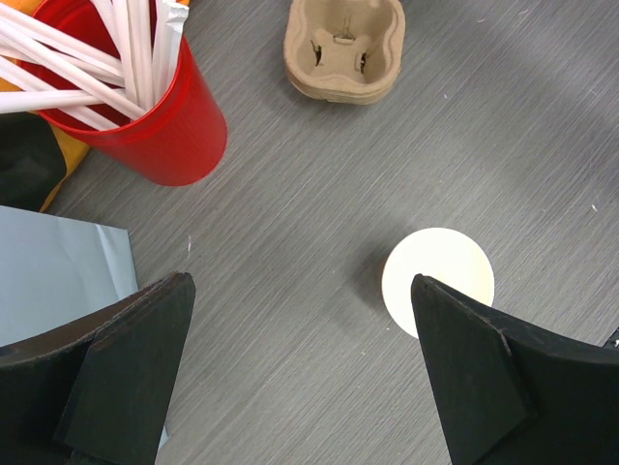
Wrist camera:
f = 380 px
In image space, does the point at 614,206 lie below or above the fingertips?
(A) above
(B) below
A

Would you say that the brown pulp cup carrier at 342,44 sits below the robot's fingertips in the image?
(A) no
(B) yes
A

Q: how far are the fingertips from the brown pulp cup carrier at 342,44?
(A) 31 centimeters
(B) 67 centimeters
A

